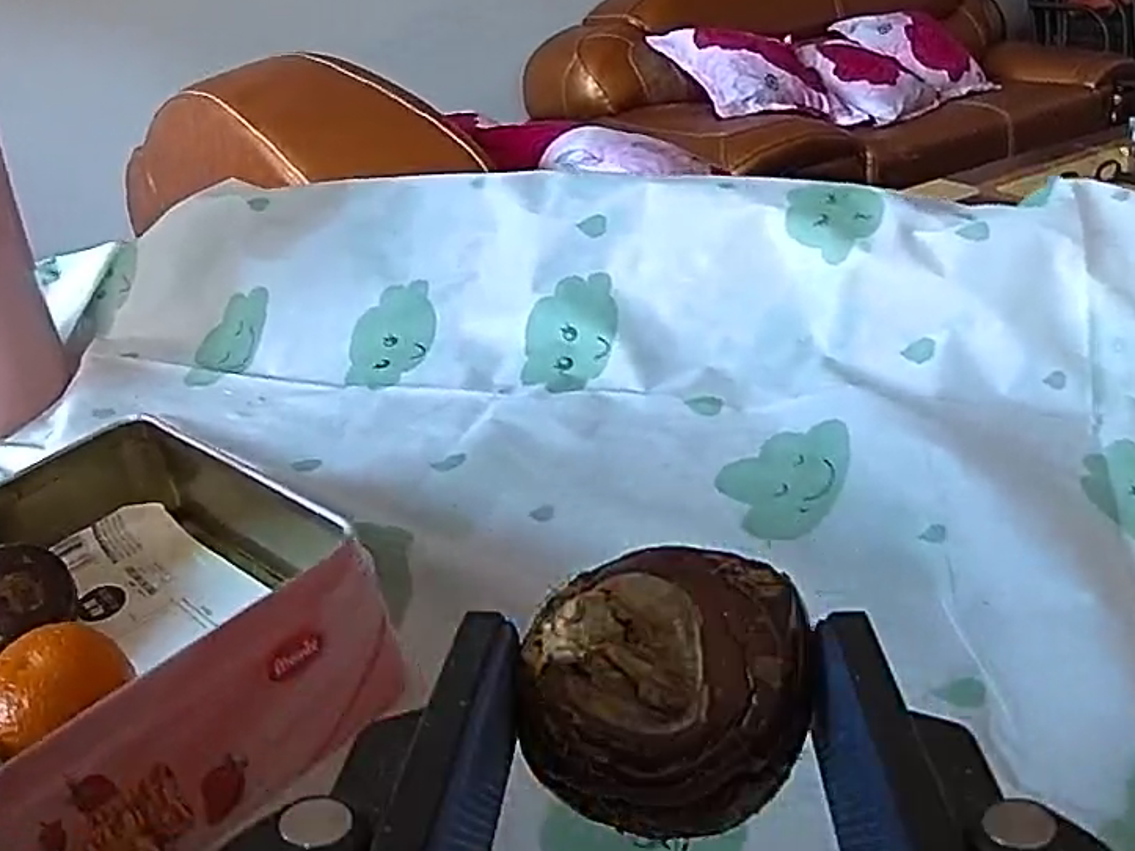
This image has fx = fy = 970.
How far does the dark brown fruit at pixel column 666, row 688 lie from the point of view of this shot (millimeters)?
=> 105 mm
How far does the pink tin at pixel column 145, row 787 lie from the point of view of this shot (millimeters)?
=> 180 mm
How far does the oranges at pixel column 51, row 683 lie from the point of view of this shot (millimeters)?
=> 195 mm
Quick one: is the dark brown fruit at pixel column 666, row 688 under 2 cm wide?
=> no
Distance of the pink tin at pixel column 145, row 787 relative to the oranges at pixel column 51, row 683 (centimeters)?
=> 4.1 cm
